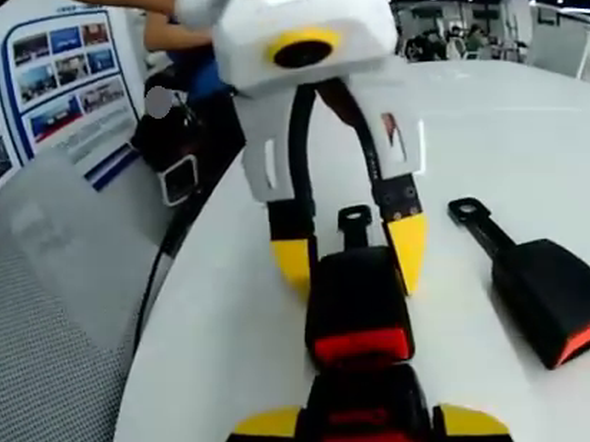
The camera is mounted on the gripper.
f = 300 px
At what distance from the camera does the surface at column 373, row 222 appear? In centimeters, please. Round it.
24 cm
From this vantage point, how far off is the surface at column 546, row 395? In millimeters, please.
83 mm
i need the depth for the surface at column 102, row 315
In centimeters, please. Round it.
22 cm
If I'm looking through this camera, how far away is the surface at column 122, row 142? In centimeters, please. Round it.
177 cm
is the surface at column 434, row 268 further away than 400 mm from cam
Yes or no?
no
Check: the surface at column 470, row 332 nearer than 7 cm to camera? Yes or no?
no
